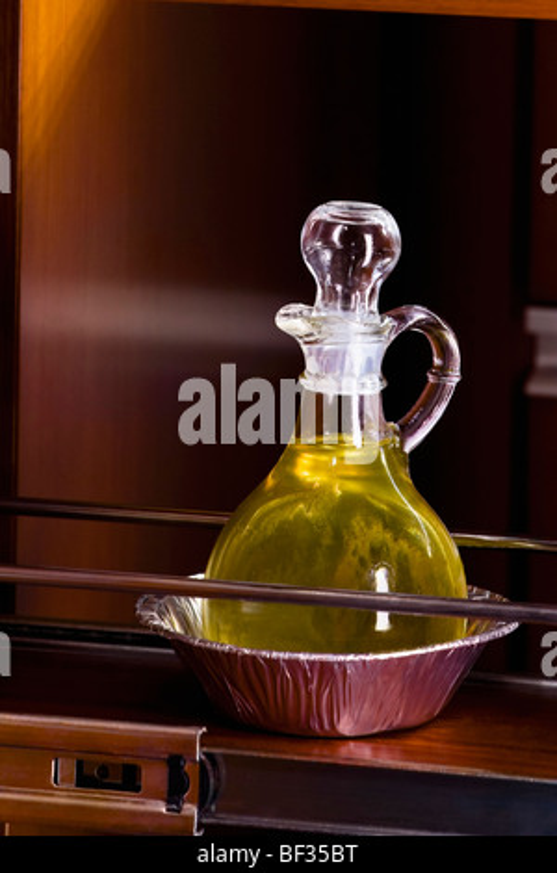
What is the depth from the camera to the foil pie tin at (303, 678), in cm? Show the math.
Edge pixels: (137, 601), (515, 630)
Actual size across the view ≈ 15.0 cm
Apparent size = √((515 - 137)² + (630 - 601)²) = 379 px
Focal length ≈ 2830 px
Depth = focal length × actual size / apparent size = 2830 × 15.0 / 379 = 112.0 cm
